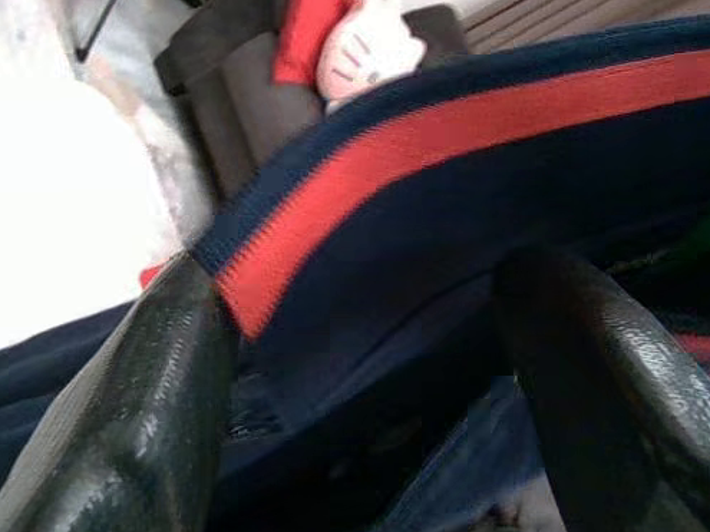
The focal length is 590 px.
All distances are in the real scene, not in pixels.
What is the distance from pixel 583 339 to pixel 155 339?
0.169 feet

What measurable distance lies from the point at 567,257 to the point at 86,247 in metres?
1.179

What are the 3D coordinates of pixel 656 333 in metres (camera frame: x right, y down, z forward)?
(0.035, 0.008, 0.069)

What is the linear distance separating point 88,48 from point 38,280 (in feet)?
2.158

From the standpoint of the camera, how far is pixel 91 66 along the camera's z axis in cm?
139.0

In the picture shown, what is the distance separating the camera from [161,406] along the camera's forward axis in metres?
0.061

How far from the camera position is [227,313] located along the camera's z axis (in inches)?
2.96

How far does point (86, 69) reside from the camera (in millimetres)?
1365

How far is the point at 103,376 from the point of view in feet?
0.204

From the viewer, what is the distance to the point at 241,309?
0.268ft

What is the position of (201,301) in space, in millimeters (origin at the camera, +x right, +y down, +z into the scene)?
(-19, 4, 72)

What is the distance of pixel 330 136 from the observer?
0.075m

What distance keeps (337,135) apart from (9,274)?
1035 millimetres

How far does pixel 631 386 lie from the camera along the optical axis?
2.54 inches

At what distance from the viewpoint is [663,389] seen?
63 millimetres

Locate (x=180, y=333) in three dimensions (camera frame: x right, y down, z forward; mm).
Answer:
(-20, 8, 68)

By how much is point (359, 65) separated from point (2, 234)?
995mm

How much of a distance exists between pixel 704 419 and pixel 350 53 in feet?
5.220

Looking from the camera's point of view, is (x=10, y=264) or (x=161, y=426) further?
(x=10, y=264)
